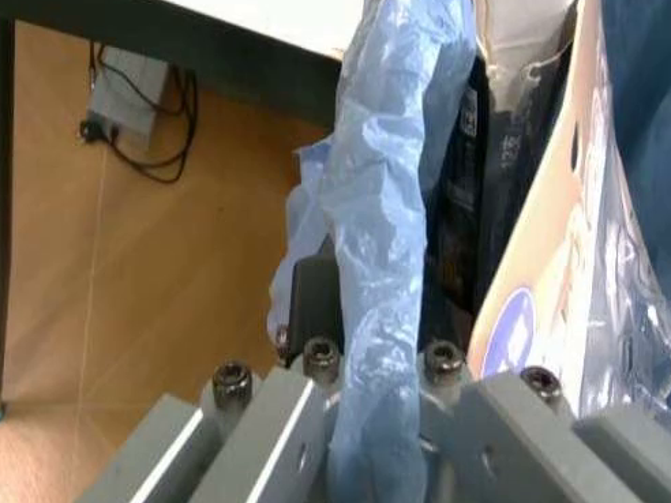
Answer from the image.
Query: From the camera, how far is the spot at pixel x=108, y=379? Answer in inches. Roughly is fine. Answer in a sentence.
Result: That's 32 inches.
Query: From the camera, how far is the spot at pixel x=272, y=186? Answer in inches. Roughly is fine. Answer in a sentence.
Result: That's 44 inches.
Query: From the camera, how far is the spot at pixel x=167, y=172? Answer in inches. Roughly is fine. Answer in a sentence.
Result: That's 39 inches.
